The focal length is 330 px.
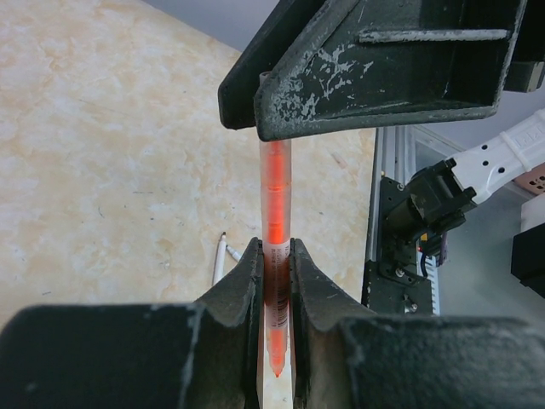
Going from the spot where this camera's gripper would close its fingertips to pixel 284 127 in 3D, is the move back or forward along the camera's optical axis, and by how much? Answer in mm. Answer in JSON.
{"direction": "back", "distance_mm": 64}

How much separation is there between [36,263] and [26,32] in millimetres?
356

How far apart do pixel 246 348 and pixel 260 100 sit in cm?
5.6

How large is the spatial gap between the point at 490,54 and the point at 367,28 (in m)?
0.042

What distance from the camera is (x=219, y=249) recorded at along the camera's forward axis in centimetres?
42.0

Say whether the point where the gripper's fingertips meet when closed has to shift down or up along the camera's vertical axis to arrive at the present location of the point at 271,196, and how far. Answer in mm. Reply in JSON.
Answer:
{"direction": "up", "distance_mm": 22}

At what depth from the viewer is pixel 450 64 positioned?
10.9cm

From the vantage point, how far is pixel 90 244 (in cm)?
37.0

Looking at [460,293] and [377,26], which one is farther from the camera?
[460,293]

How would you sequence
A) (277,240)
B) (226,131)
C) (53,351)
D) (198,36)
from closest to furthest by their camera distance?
(53,351) → (277,240) → (226,131) → (198,36)

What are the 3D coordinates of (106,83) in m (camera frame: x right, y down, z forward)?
(-0.251, -0.180, 0.487)

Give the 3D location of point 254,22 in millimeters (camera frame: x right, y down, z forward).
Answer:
(-44, -356, 645)

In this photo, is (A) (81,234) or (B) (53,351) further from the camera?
(A) (81,234)

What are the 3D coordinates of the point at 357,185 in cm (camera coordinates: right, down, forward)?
(14.1, -3.5, 58.4)

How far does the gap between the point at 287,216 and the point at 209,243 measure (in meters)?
0.332

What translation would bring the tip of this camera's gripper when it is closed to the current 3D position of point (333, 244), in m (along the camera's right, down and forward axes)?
(0.084, 0.041, 0.351)

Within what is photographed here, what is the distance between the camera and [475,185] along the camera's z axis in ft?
1.369

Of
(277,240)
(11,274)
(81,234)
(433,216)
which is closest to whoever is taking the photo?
(277,240)

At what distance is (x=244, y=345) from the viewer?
0.063m

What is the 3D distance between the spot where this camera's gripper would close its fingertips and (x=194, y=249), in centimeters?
28.6

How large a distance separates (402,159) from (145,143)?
1.579 feet

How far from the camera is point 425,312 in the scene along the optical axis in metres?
0.493

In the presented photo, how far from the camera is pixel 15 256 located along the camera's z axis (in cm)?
33.6

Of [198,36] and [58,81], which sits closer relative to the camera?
[58,81]

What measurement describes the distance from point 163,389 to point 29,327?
0.015 meters

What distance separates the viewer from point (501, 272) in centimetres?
60.9

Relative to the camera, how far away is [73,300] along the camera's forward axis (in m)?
0.341
